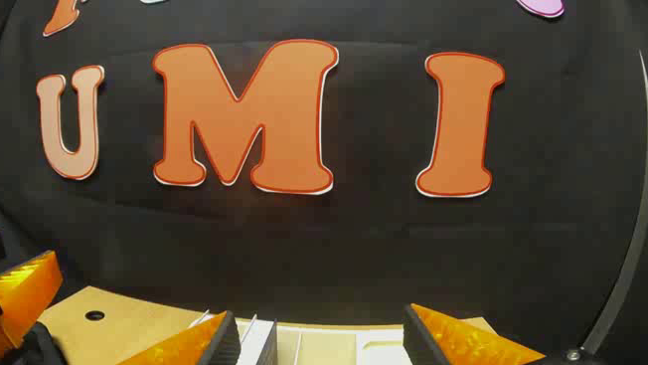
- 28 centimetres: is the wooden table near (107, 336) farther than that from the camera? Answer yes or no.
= yes
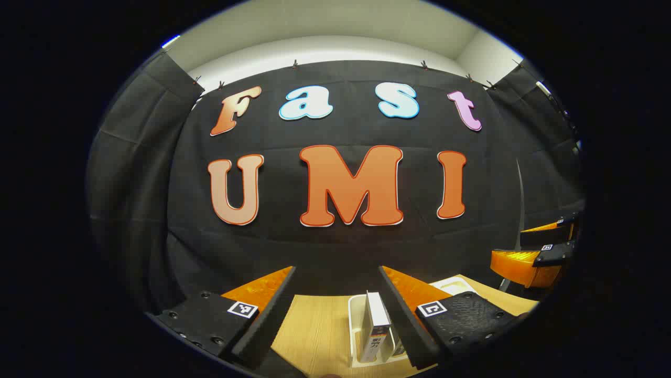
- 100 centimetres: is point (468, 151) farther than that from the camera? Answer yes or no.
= no
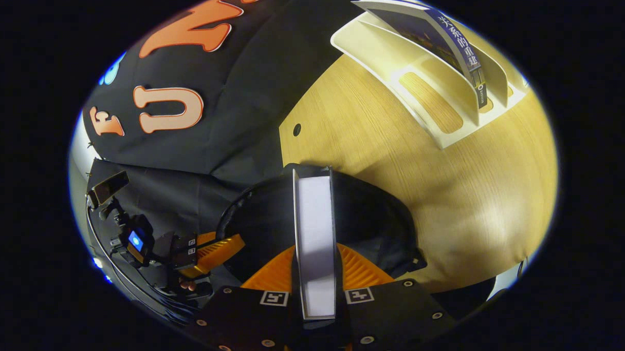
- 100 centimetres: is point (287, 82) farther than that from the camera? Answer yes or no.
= no
